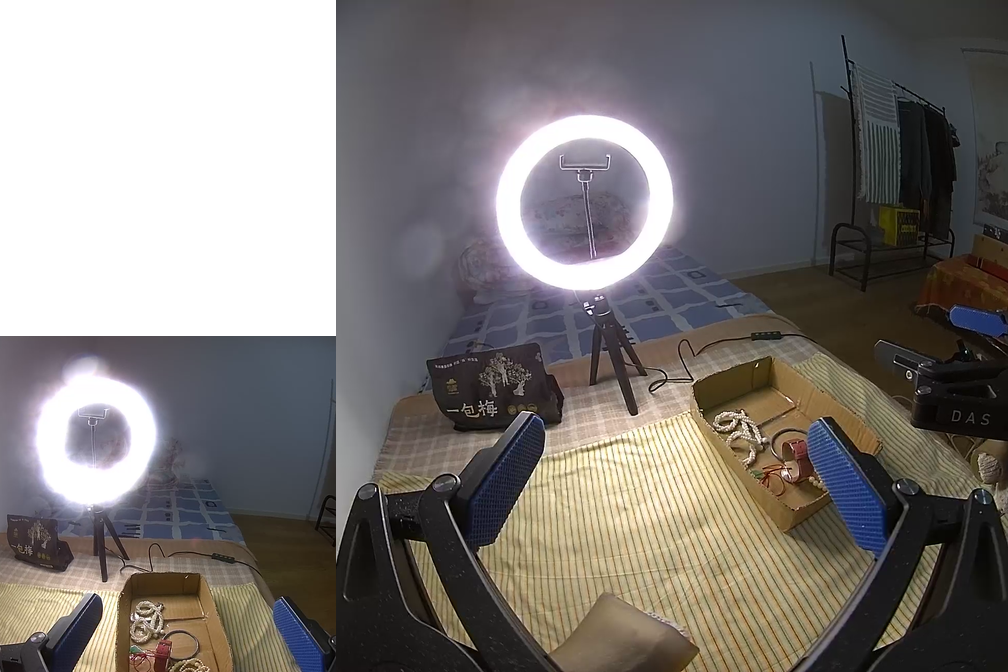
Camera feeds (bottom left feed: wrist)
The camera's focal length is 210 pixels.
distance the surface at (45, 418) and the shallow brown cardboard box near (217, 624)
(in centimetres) 55.4 cm
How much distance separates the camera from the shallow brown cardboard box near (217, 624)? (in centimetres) 31.4 cm
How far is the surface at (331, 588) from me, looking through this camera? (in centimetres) 87.6 cm
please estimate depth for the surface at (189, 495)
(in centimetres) 125.3 cm
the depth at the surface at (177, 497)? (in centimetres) 120.2 cm
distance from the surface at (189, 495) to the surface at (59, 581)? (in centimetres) 92.3 cm
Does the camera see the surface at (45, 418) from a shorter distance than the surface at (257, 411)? Yes
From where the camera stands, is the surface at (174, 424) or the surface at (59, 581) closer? The surface at (59, 581)
